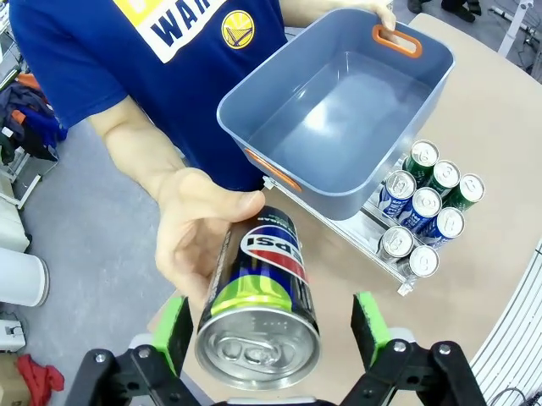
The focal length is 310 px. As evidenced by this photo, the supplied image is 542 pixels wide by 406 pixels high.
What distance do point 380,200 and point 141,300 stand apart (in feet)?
5.04

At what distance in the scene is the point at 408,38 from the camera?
1.135ft

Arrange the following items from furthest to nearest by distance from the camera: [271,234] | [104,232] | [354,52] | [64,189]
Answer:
[64,189] → [104,232] → [354,52] → [271,234]

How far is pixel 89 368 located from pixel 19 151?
130.79 inches

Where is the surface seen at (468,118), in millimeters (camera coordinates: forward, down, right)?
(617, -213, 480)

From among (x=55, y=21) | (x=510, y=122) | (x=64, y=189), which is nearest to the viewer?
(x=55, y=21)

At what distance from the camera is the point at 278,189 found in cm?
66.7

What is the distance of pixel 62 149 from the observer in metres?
2.13

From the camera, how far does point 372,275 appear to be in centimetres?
57.7

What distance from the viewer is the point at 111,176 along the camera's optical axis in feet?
6.28

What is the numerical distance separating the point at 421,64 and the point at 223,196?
0.35 meters

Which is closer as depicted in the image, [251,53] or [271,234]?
[271,234]

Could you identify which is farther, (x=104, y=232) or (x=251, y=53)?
(x=104, y=232)

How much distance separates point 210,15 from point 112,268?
1.75m

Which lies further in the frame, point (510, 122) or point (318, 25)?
point (510, 122)

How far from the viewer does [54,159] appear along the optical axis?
2.05 metres

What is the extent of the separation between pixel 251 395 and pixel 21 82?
2.45 meters

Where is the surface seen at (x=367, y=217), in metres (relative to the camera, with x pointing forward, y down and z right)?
(0.605, 0.024, 0.196)

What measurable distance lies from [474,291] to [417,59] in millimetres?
465

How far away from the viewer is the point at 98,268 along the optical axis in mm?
1722

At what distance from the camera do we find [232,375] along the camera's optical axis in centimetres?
11.9

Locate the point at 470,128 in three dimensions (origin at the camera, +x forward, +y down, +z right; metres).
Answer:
(0.610, -0.188, 0.477)

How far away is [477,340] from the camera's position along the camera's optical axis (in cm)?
48.6
